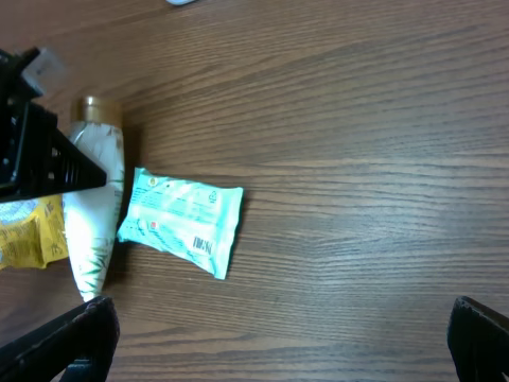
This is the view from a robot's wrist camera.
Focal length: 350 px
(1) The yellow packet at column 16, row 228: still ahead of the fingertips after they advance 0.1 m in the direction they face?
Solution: yep
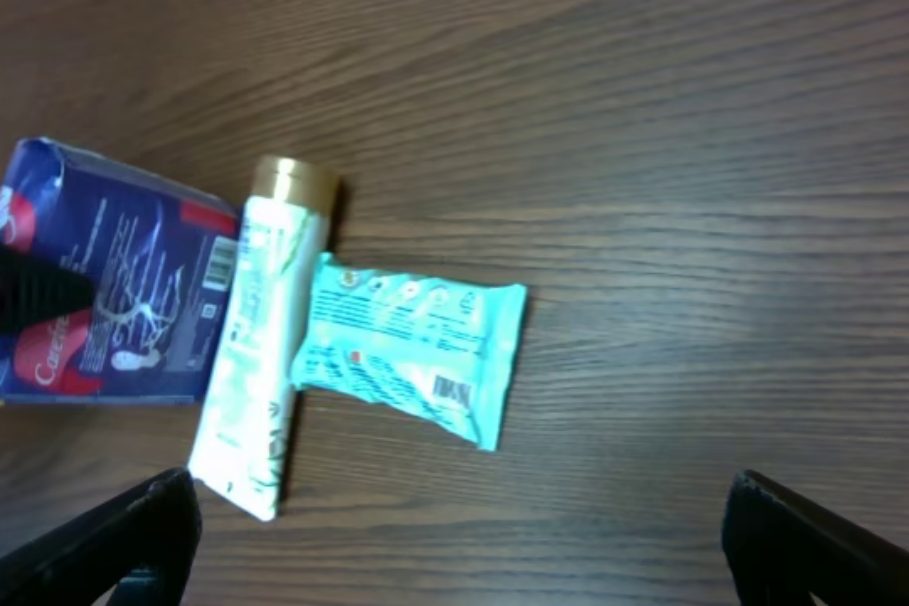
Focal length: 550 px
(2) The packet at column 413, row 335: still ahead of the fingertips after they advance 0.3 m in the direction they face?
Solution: nope
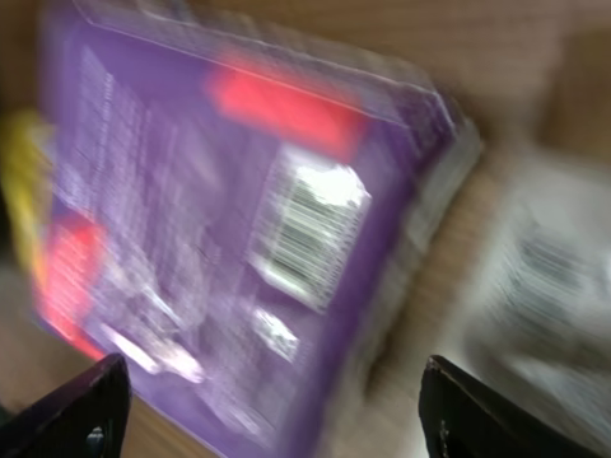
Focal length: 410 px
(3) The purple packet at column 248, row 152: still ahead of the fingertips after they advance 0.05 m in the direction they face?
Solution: nope
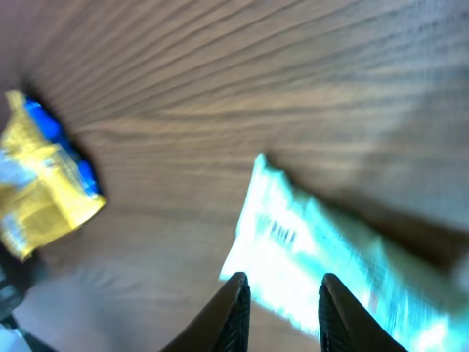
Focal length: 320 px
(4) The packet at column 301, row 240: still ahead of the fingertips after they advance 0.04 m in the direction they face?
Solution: yep
